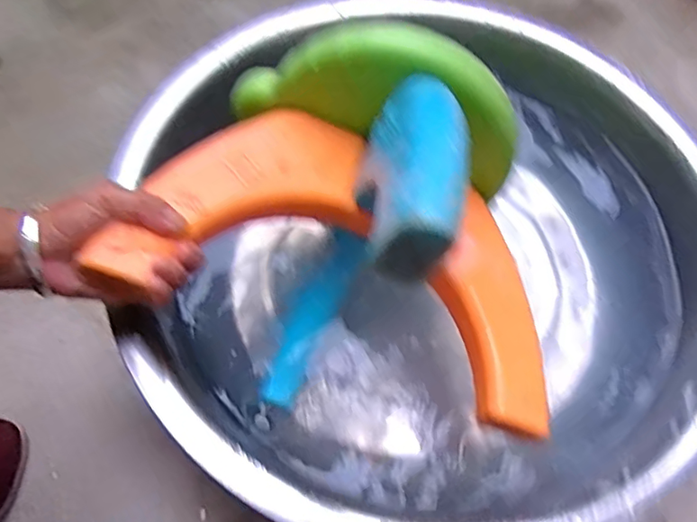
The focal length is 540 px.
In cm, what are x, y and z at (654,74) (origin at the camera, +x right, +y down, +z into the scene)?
(47.9, -29.2, 84.7)

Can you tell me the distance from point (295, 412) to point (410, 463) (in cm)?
10.8

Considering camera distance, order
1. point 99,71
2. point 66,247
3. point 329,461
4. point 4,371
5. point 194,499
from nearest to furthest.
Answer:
point 66,247 → point 329,461 → point 194,499 → point 4,371 → point 99,71

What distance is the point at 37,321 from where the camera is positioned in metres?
0.59

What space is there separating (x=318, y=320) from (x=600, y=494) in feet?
0.83

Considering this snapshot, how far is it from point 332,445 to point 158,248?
0.768 ft

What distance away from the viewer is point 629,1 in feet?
3.08

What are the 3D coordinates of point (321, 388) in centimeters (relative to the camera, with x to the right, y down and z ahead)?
(-2.4, 11.3, 48.0)

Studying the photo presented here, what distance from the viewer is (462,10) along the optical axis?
612 millimetres

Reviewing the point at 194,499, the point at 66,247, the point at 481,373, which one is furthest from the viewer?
the point at 194,499

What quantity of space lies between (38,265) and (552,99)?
550mm

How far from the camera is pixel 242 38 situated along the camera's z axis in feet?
1.93

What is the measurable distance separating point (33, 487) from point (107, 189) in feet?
1.17

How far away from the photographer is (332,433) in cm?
47.3

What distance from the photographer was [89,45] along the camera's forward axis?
2.703ft

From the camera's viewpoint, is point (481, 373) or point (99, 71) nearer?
point (481, 373)

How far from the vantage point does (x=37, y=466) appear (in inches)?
21.25

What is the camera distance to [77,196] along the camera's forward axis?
0.35 meters

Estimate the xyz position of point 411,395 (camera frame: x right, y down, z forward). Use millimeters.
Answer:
(57, 120, 484)

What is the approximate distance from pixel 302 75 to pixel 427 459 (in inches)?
13.26

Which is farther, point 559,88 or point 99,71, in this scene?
point 99,71

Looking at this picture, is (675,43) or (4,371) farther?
(675,43)

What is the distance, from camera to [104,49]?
2.717ft
